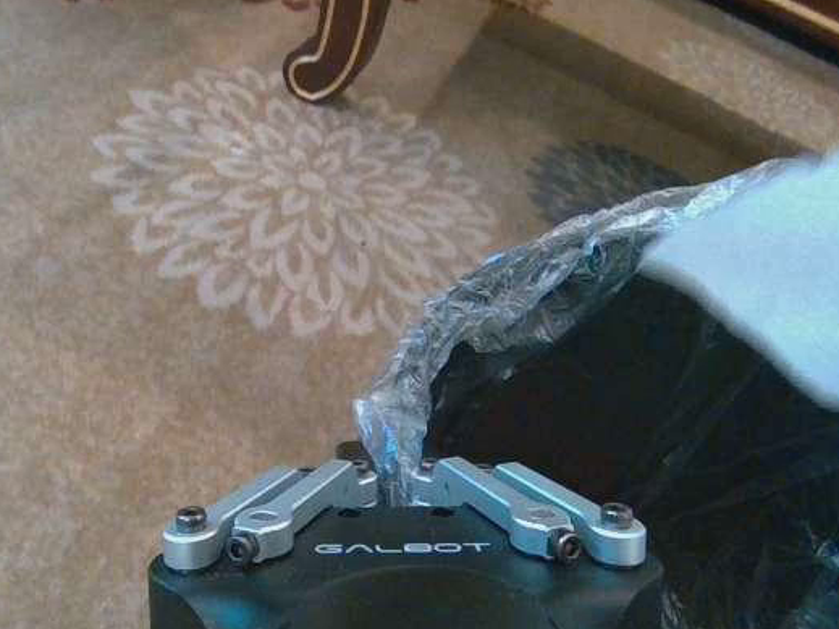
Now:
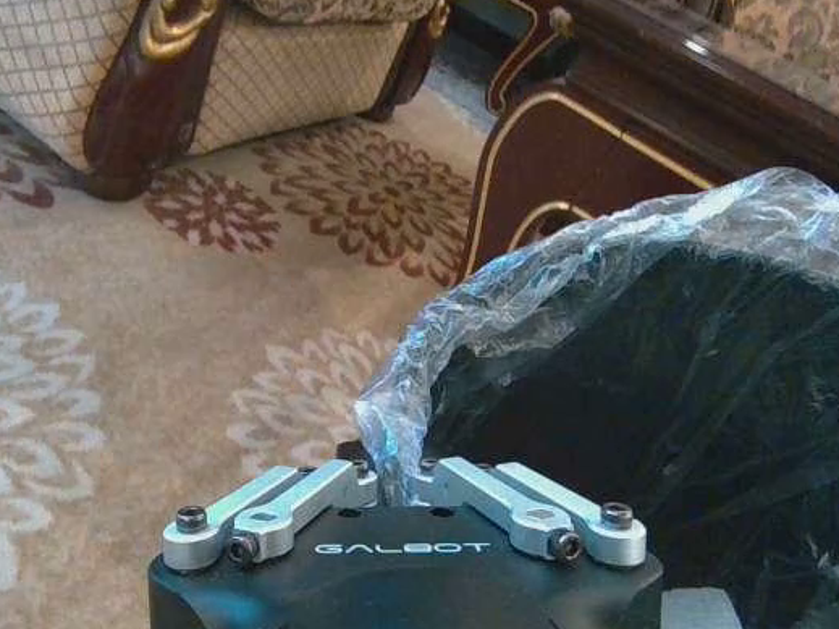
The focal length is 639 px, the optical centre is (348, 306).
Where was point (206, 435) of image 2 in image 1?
[67, 181]
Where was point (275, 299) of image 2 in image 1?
[135, 45]
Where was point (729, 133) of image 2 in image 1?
out of view
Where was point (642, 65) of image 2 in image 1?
out of view
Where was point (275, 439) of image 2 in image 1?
[149, 177]
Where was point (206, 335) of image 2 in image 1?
[54, 86]
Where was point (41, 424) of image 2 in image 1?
out of view
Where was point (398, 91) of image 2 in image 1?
out of view
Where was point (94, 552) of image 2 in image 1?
out of view
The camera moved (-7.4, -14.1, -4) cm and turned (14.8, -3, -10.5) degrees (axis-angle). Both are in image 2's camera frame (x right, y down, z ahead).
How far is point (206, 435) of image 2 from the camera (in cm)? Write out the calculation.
Same point in image 1: (67, 181)
Lens distortion: small
Without the rotation = (67, 181) rotated by (-14.8, 3, 10.5) degrees = (124, 304)
Disparity in y = 304 - 435 = -131 px
Pixels from centre = 304 - 306 = -2 px
Depth = (focal length * move down - pixels from centre * move ahead) / disparity = (639 * (-14.1) - (-2) * (-4)) / (-131) = (-9009.9 - 8) / (-131) = -9017.9 / (-131) = 68.8 cm
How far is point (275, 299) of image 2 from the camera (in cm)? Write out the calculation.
Same point in image 1: (135, 45)
Lens distortion: small
Without the rotation = (135, 45) rotated by (-14.8, 3, 10.5) degrees = (218, 196)
Disparity in y = 196 - 299 = -103 px
Pixels from centre = 196 - 306 = -110 px
Depth = (focal length * move down - pixels from centre * move ahead) / disparity = (639 * (-14.1) - (-110) * (-4)) / (-103) = (-9009.9 - 440) / (-103) = -9449.9 / (-103) = 91.7 cm
